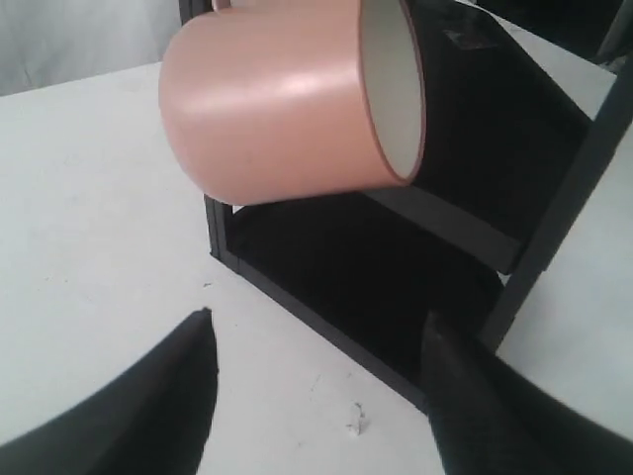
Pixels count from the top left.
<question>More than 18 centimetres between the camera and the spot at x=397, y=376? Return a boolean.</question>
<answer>true</answer>
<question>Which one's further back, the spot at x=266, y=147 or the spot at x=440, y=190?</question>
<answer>spot at x=440, y=190</answer>
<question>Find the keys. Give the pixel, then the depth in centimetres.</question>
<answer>can't see any keys</answer>
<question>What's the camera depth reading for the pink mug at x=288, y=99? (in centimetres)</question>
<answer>17.7</answer>
